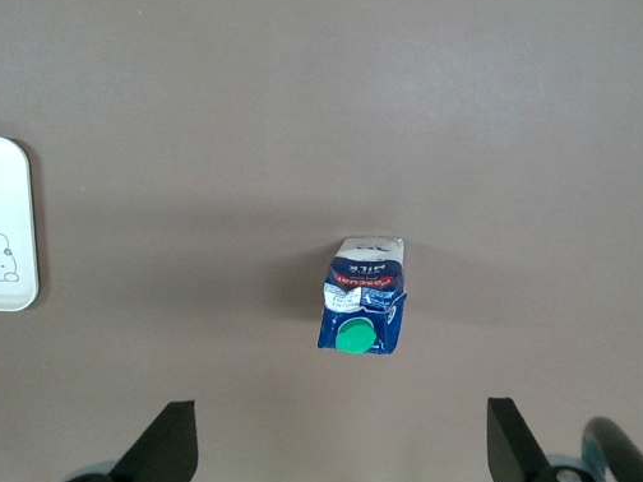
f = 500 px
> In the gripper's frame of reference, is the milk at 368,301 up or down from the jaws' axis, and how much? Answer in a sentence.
Shift 34 millimeters down.
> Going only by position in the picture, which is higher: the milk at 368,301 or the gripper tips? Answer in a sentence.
In the picture, the milk at 368,301 appears higher than the gripper tips.
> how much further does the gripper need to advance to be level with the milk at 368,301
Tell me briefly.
259 millimeters ahead.
